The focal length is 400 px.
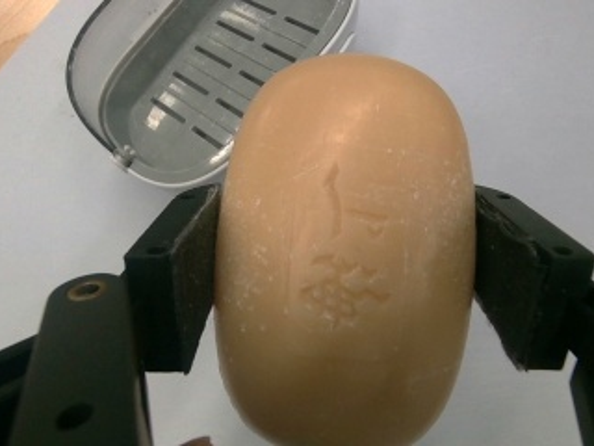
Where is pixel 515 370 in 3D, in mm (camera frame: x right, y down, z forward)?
(102, 69, 182)

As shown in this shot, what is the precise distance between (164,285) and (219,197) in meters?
0.032

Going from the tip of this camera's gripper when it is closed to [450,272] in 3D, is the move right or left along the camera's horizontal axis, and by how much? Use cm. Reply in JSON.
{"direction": "right", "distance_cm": 2.3}

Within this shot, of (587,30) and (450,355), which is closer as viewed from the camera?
(450,355)

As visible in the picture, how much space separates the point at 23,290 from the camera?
21.3 centimetres

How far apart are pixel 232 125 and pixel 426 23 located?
5.01 inches

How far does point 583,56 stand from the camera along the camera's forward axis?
20.2cm

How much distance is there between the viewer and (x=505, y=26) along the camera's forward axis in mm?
210

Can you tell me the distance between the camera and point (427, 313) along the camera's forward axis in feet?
0.265

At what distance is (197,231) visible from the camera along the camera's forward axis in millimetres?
86

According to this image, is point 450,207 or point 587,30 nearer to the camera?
point 450,207

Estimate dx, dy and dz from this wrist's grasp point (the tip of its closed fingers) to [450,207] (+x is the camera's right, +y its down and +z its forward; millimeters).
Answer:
(23, 1, -22)

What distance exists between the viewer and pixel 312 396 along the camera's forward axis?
80 millimetres

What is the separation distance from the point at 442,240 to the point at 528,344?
0.084 ft

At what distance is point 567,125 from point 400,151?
166 mm

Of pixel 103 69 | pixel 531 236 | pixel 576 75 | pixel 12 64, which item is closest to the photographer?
pixel 531 236

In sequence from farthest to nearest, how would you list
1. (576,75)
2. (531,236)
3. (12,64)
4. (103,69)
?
(12,64), (576,75), (103,69), (531,236)

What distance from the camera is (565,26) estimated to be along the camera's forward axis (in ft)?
0.676

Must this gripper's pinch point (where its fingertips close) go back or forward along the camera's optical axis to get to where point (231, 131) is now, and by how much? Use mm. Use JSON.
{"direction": "forward", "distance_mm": 60}

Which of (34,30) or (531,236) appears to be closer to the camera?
(531,236)

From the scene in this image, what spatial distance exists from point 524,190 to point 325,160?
6.10 inches

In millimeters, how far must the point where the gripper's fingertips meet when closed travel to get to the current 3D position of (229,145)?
72

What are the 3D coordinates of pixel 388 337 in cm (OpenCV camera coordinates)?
(1.8, 2.2, 7.8)

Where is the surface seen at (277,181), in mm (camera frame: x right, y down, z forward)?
(-4, -9, 85)

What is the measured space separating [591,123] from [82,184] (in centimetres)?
26.7

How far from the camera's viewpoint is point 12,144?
9.01 inches

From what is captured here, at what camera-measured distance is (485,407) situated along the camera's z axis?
0.181m
